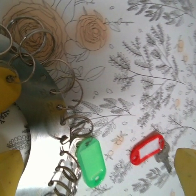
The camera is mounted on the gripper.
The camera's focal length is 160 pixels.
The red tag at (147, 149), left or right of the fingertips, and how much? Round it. Right: 0.05 meters.
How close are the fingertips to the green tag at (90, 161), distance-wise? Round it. About 0.04 meters.
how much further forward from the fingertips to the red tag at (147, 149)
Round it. About 0.06 meters.
